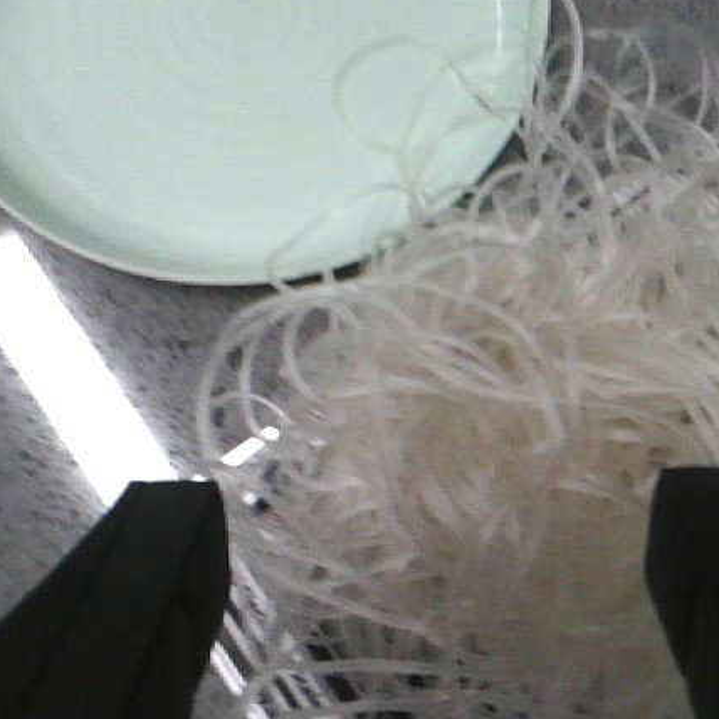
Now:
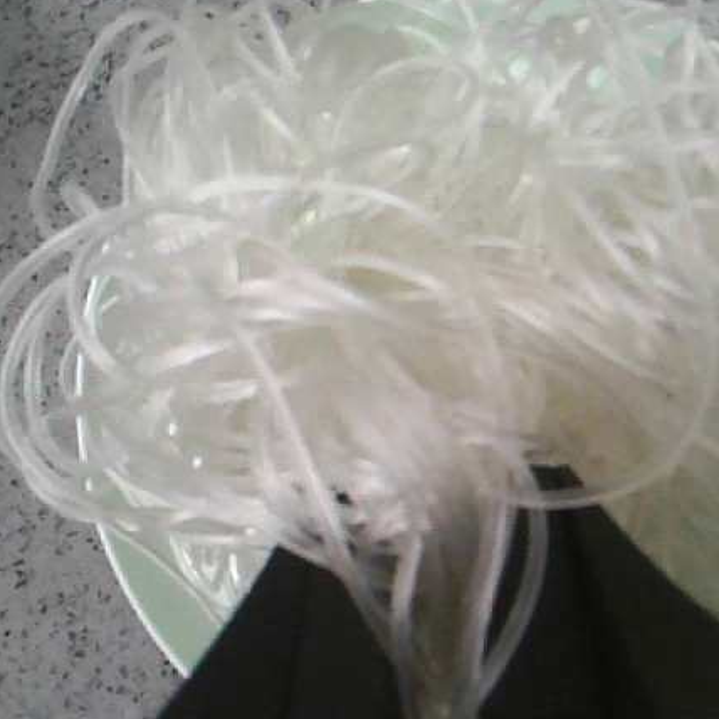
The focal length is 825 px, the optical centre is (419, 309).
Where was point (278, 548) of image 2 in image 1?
on the gripper
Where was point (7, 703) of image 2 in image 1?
out of view
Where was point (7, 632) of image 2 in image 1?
out of view
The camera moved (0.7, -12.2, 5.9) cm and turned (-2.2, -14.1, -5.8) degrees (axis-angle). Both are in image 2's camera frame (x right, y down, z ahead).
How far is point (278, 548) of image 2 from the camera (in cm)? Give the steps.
Match in image 1: it moves with the camera, so can't triangulate
Estimated depth ~ 9.5 cm
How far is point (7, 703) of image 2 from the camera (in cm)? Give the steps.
Match in image 1: out of view, so can't triangulate
Estimated depth ~ 20.7 cm
